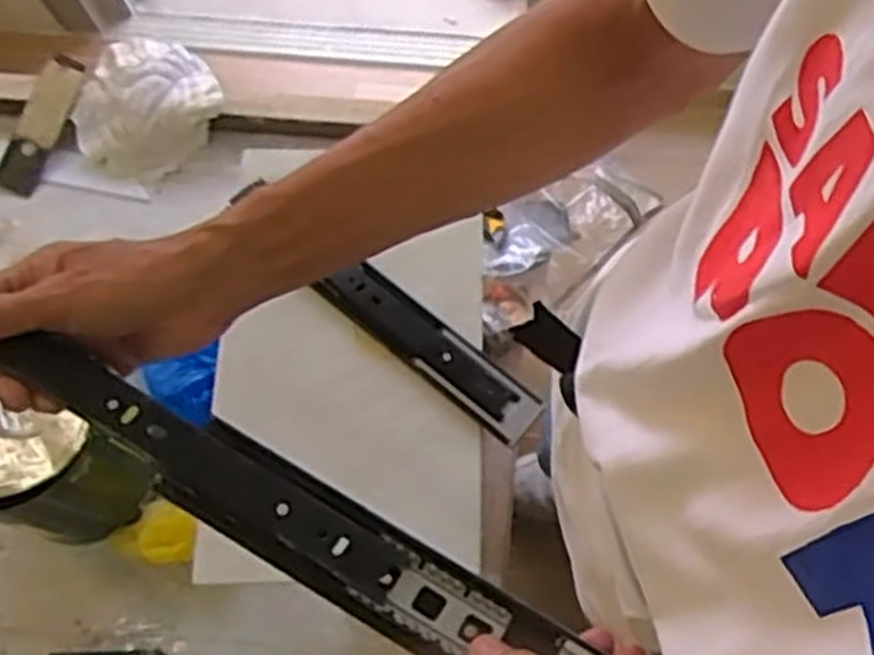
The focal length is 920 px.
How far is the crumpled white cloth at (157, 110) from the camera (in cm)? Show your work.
Edges: (179, 44), (115, 177)
True span ≈ 18.2 cm
Span in the image = √((179 − 115)² + (177 − 44)²) = 148 px
Distance from the camera = focal length × true span ÷ span in the image = 920 × 18.2 ÷ 148 = 113.1 cm
